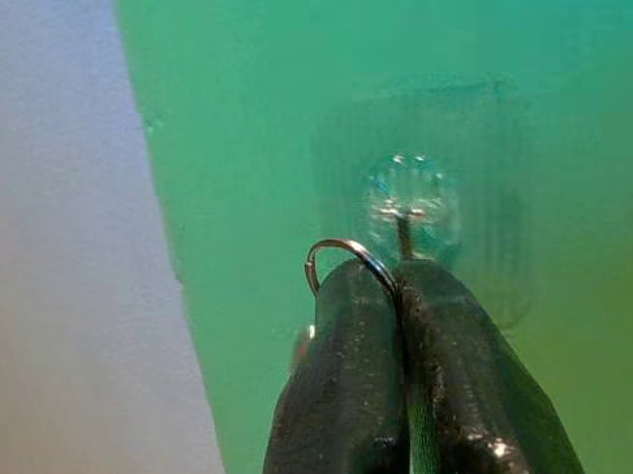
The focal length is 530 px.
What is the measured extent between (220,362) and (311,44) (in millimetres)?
117

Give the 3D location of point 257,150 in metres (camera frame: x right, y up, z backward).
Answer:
(-0.016, 0.024, -0.148)

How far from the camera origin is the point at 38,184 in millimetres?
239

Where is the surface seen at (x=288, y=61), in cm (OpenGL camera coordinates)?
(-0.7, 4.3, -13.1)

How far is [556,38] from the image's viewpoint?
0.094m

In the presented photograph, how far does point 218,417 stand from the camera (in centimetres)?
20.5

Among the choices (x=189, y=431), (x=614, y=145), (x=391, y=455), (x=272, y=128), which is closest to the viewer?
(x=391, y=455)

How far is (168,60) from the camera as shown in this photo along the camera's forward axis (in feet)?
0.527

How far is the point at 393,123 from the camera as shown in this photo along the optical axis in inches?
4.67

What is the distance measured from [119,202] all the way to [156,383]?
8.0 cm

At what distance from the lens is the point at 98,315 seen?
0.798ft

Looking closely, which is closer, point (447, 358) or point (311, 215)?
point (447, 358)

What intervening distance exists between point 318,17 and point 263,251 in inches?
2.66

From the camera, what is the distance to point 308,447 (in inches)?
2.28

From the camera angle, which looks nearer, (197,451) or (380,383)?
(380,383)

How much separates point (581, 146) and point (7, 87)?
0.227 m

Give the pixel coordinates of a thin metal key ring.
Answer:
[348,257]

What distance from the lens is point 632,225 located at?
0.097 metres
